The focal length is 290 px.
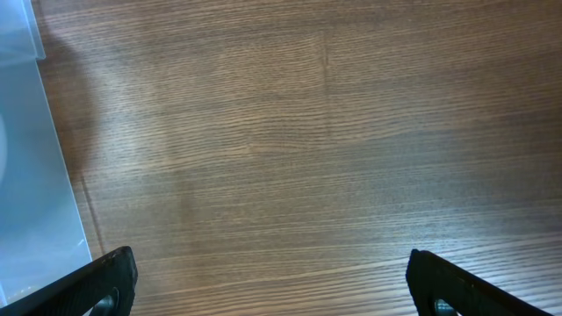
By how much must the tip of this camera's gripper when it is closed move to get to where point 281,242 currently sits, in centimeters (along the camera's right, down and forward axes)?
(0.3, 4.7, 17.7)

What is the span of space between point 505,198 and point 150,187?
0.333 metres

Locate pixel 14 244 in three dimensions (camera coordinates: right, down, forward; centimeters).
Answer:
(-25.5, 8.5, 27.2)

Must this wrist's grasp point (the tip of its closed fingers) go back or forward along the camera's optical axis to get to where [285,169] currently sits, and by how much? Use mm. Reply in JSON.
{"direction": "forward", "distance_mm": 167}

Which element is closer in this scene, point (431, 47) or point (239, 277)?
point (431, 47)

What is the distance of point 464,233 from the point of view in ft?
0.885

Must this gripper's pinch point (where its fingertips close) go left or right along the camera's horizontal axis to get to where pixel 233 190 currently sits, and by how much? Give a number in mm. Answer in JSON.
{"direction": "left", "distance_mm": 42}

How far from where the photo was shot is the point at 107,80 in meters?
0.252

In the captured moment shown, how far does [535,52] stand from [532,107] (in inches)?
1.89

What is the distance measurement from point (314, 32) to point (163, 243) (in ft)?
0.785

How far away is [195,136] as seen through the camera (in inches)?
10.16

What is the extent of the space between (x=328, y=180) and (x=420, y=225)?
9.8 centimetres

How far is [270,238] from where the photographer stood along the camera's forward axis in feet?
0.888

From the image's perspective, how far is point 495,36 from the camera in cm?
24.6

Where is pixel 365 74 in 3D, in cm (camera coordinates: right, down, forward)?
(7.7, -7.3, 25.0)

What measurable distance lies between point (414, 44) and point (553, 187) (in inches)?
7.44

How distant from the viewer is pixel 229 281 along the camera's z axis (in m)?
0.277

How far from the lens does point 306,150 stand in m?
0.259

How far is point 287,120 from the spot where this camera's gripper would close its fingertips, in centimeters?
17.5

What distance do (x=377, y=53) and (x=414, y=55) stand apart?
3.4cm

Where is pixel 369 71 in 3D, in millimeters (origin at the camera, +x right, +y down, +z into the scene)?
(80, -75, 250)

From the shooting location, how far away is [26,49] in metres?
0.248

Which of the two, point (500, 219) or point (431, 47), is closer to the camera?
point (431, 47)

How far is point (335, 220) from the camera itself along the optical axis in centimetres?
26.8

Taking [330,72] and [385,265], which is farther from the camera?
[385,265]
